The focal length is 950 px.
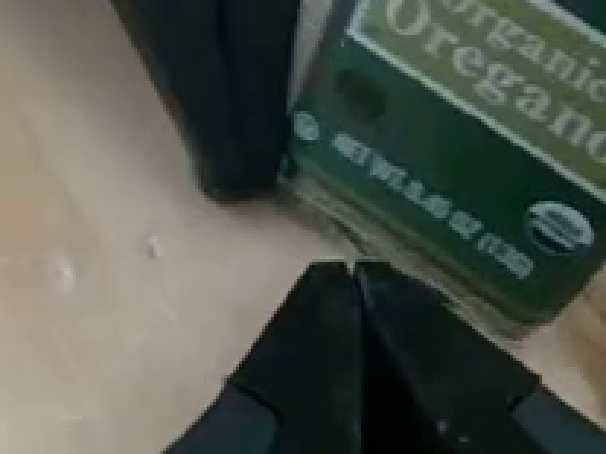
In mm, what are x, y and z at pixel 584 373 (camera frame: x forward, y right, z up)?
(128, 37, -19)

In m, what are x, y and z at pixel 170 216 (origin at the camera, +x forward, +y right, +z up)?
(0.125, -0.017, 0.002)

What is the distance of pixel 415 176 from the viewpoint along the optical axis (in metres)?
0.111

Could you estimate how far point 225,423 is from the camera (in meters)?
0.068

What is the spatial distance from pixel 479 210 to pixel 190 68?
4.0 cm

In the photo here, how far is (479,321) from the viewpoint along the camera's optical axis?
122 millimetres

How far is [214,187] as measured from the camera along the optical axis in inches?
4.89

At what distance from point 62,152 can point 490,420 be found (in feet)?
0.251

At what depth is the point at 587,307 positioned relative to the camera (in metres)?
0.135

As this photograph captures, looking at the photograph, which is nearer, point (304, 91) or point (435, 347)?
point (435, 347)

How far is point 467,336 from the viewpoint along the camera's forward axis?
0.276 ft

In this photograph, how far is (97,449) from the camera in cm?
10.4

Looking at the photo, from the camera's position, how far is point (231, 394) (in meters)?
0.072

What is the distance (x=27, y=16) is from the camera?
5.48 inches

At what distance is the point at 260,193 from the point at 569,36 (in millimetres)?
51

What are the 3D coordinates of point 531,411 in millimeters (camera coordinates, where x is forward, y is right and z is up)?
(70, 17, -13)

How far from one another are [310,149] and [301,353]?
1.74 inches

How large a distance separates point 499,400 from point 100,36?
92mm

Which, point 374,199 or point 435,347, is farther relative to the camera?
point 374,199

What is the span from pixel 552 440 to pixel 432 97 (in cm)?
4.6
